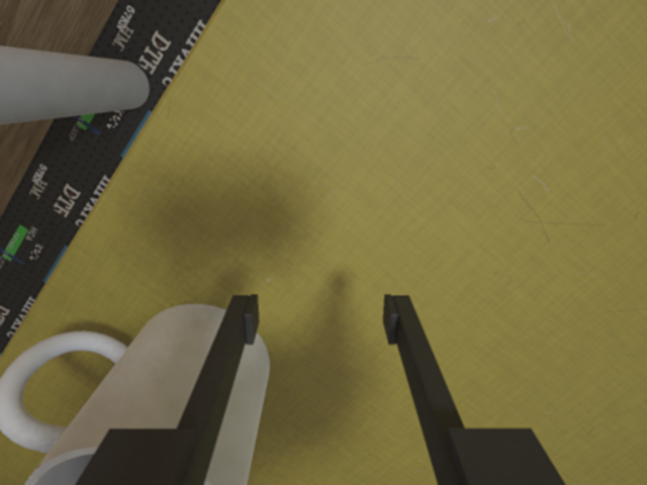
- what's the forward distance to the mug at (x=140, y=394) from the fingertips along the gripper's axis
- about 13 mm
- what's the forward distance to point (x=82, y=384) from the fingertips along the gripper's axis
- about 89 mm
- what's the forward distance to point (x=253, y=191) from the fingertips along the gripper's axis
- about 88 mm
